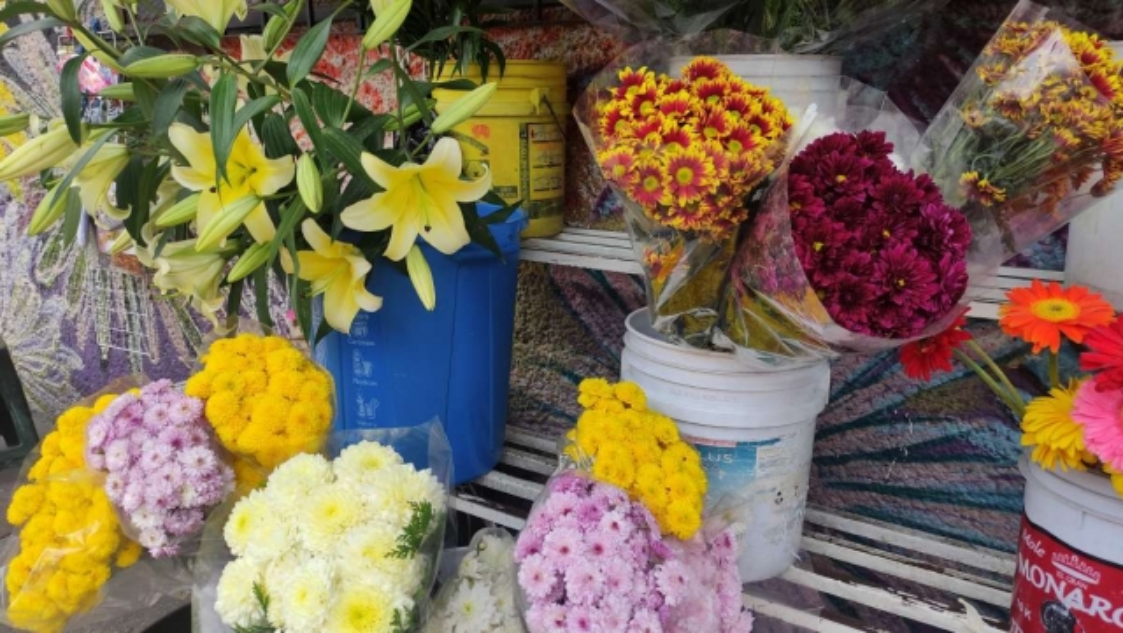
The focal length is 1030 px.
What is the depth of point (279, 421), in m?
1.512
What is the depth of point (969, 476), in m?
1.865
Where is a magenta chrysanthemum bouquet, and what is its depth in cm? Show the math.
Position in the image: (844, 244)
Endpoints: (771, 367), (911, 125)
Size in pixels = sqrt((911 - 771)^2 + (367 - 125)^2) = 280 px
True size ≈ 32.6 cm
Distance = focal length * true size / size in pixels = 1030 * 32.6 / 280 = 119.9 cm
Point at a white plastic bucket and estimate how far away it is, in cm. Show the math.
Position in the image: (737, 433)
Endpoints: (646, 311), (797, 553)
Size in pixels = sqrt((797 - 646)^2 + (553 - 311)^2) = 285 px
True size ≈ 41.4 cm
Distance = focal length * true size / size in pixels = 1030 * 41.4 / 285 = 149.6 cm
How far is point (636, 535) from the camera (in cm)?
130.3
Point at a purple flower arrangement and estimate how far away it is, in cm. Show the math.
Position in the image: (874, 237)
Endpoints: (815, 141), (930, 323)
Size in pixels = sqrt((930 - 815)^2 + (323 - 141)^2) = 215 px
True size ≈ 24.9 cm
Distance = focal length * true size / size in pixels = 1030 * 24.9 / 215 = 119.3 cm
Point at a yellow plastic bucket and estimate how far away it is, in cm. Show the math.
Position in the image: (520, 139)
Endpoints: (507, 62), (544, 235)
Size in pixels = sqrt((544 - 507)^2 + (235 - 62)^2) = 177 px
True size ≈ 31.6 cm
Distance = focal length * true size / size in pixels = 1030 * 31.6 / 177 = 183.9 cm
